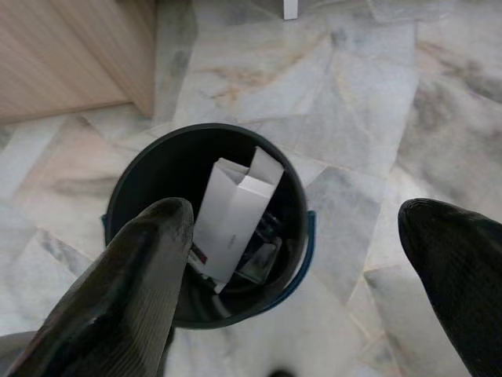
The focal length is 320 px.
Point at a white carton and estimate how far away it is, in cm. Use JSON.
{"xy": [235, 213], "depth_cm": 52.7}
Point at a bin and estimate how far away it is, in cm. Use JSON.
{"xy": [140, 173], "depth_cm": 47.7}
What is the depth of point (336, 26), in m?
0.852
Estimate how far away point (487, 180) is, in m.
0.690
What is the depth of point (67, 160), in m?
0.834
